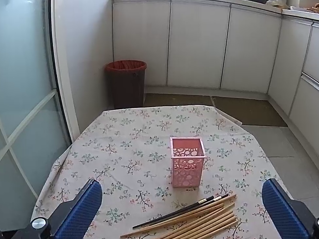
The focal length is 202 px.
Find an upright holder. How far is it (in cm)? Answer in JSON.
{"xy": [187, 161], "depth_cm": 41.8}
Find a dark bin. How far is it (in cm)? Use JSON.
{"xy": [126, 83], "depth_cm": 117.6}
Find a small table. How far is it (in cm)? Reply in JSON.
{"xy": [125, 141], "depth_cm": 57.9}
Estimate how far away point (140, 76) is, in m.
1.212
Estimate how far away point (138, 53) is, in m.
1.346
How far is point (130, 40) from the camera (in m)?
1.290
